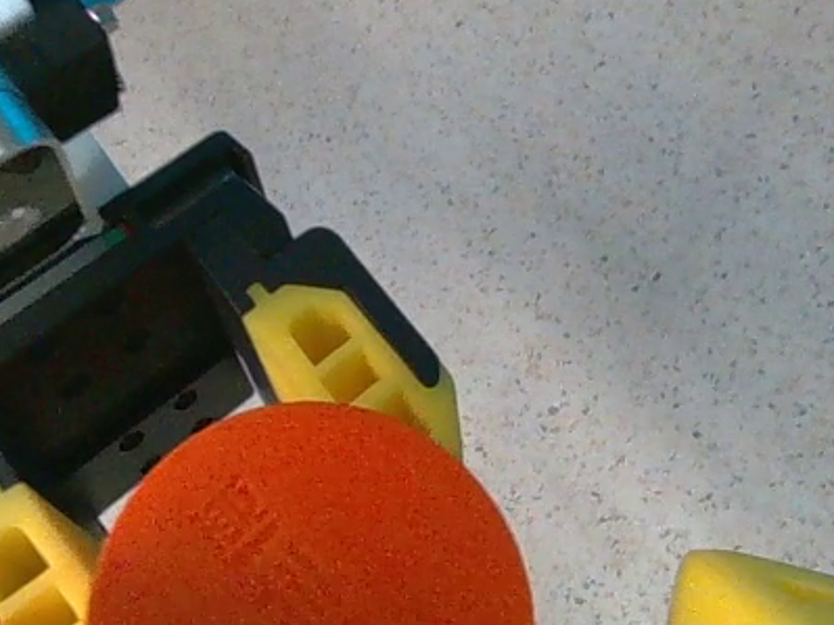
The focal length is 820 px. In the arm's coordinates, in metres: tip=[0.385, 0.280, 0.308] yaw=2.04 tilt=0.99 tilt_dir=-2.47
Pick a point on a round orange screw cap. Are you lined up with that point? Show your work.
Round orange screw cap: at (312, 615)
Where the gripper would land if lowered vertically: (330, 594)
Offset right in the picture ≈ 0.000 m
Offset up in the picture ≈ -0.003 m
Picture right, in the arm's axes = (cos(yaw), sin(yaw)) = (cos(2.04), sin(2.04)) = (-0.452, 0.892)
Picture up, in the arm's axes = (-sin(yaw), cos(yaw)) = (-0.892, -0.452)
Move = offset right × picture right + offset up × picture up = 0.000 × (-0.452, 0.892) + (-0.003) × (-0.892, -0.452) = (0.003, 0.001) m
Goal = tip + move = (0.385, 0.280) + (0.003, 0.001) = (0.388, 0.281) m
Distance to move = √(0.003² + 0.001²) = 0.003 m
Lined up (within 0.02 m)? 0.003 < 0.02, so yes
